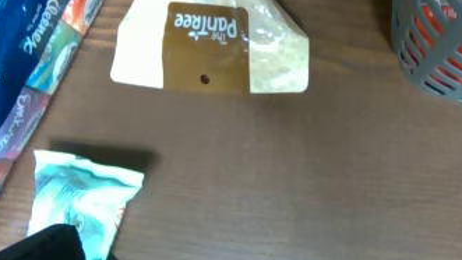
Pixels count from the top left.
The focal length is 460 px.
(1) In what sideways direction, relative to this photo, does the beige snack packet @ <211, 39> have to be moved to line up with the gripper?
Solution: Right
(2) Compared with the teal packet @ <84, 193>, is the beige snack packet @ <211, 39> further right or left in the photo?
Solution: Right
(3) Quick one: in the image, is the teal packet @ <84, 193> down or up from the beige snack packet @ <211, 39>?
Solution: Down
